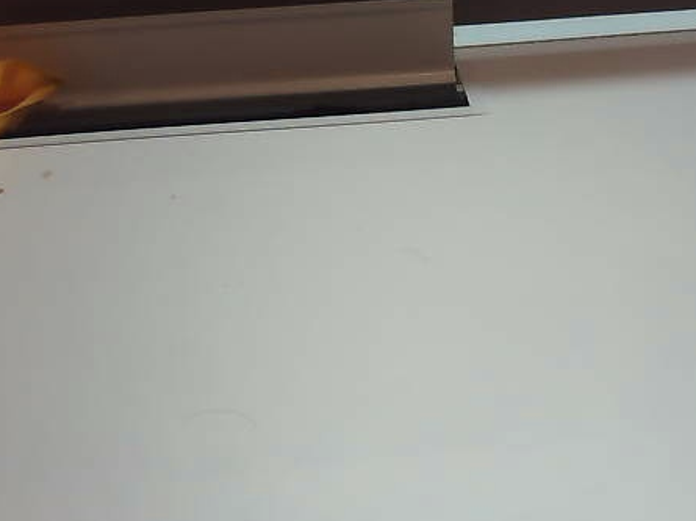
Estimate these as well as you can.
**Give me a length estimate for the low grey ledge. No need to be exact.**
32 centimeters

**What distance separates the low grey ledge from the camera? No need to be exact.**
57 centimeters

